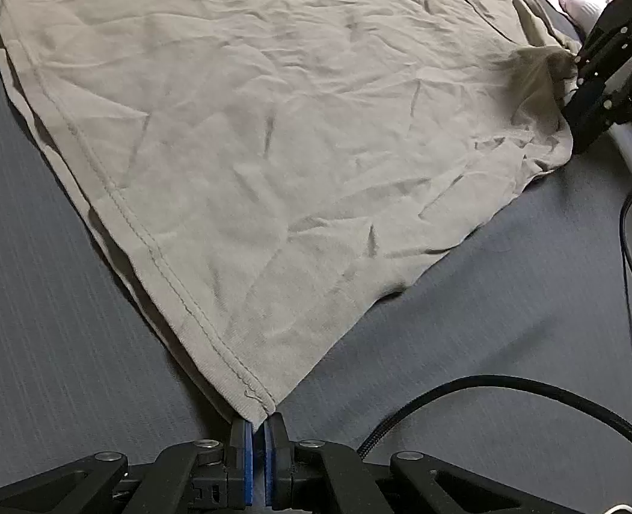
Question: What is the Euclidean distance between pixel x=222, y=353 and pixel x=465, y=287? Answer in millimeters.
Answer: About 127 mm.

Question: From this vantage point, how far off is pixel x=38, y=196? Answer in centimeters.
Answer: About 17.0 cm.

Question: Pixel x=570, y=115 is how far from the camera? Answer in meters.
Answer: About 0.289 m.

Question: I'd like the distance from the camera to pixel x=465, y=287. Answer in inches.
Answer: About 8.7 in.

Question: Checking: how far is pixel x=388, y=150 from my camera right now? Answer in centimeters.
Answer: About 23.1 cm.

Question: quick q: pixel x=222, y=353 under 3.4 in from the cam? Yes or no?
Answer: No.

